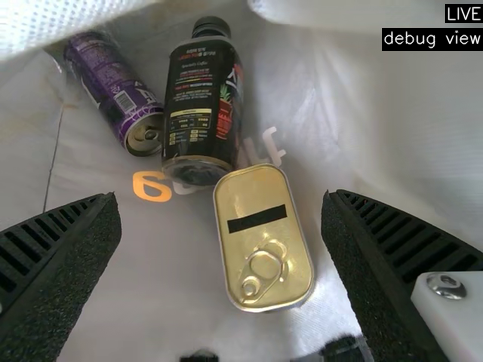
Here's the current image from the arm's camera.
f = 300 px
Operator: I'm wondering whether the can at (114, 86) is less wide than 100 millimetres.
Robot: Yes
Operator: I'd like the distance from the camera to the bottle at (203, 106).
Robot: Around 243 millimetres
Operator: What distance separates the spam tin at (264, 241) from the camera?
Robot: Around 206 millimetres
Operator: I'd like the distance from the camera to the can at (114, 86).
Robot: Around 310 millimetres
